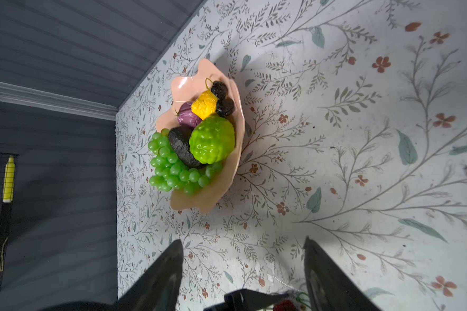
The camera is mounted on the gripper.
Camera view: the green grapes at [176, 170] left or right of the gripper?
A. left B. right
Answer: A
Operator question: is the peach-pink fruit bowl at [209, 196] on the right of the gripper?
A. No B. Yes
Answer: A
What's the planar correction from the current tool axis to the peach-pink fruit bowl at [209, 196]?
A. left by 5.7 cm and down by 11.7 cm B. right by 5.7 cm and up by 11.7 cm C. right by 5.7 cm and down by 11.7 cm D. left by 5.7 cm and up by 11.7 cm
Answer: A
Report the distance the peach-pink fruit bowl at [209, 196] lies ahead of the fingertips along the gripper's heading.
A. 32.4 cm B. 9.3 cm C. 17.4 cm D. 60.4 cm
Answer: C
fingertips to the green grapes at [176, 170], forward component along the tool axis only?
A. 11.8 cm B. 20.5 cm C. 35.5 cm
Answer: B
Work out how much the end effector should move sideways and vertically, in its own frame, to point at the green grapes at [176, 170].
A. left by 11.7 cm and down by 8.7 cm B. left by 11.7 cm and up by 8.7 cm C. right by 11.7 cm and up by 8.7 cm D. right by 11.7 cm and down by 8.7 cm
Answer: A
